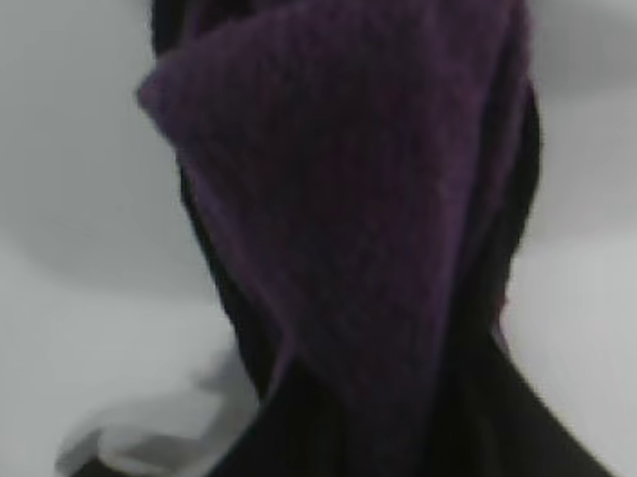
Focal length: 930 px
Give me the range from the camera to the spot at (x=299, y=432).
9.2 cm
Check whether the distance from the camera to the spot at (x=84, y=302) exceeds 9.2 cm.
yes
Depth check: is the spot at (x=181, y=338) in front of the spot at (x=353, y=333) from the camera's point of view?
no
